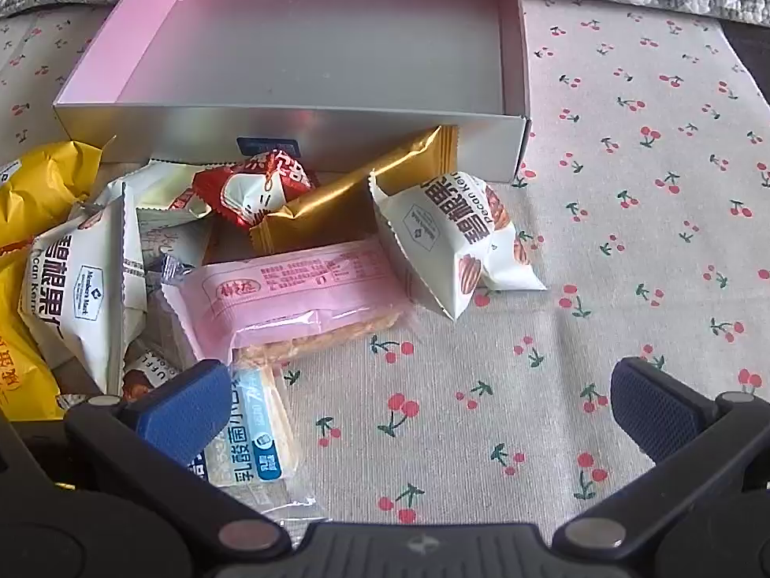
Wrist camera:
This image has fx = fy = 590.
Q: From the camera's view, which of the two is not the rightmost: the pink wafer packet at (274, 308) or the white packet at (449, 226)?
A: The pink wafer packet.
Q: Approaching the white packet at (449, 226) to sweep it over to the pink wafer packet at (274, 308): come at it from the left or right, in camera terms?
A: Right.
